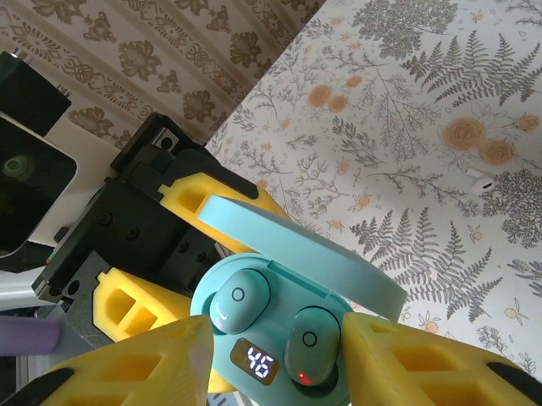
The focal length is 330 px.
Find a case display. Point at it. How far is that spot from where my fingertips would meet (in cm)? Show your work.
Where the fingertips would meet: pixel (277, 328), depth ≈ 9.3 cm
Case display: pixel (260, 363), depth ≈ 9.9 cm
Forward = object depth − fingertip depth = 9.9 − 9.3 = 0.6 cm
Right of the fingertips ≈ -0.5 cm
Down from the fingertips ≈ 1.3 cm
Distance = √(forward² + right² + down²) = √(0.6² + (-0.5)² + 1.3²) = 1.5 cm
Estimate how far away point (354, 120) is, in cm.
45.2
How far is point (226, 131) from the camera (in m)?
0.61
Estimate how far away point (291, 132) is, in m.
0.51
